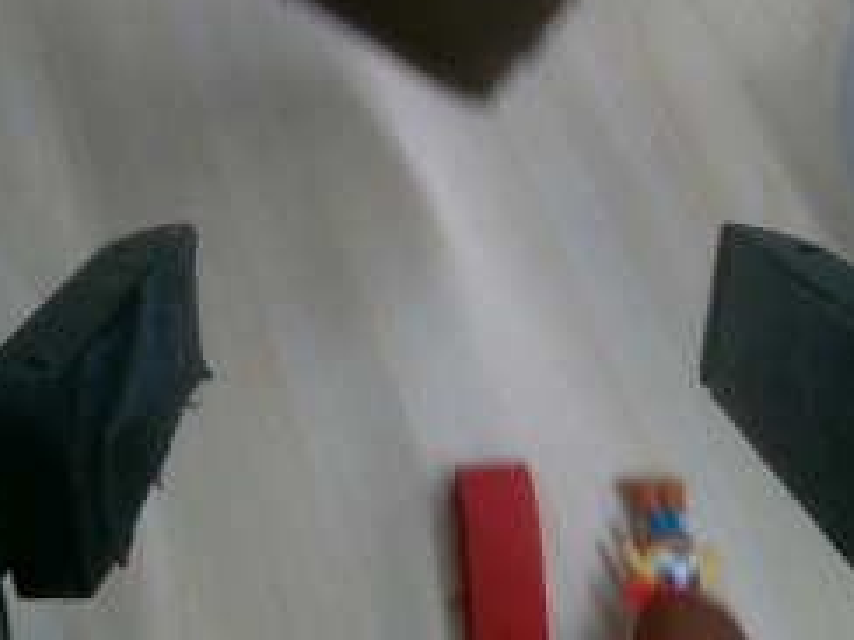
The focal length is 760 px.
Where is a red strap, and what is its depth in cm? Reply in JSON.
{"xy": [505, 606], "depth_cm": 15.9}
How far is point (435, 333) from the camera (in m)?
0.193
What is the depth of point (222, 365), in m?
0.183
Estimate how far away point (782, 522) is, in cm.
18.4
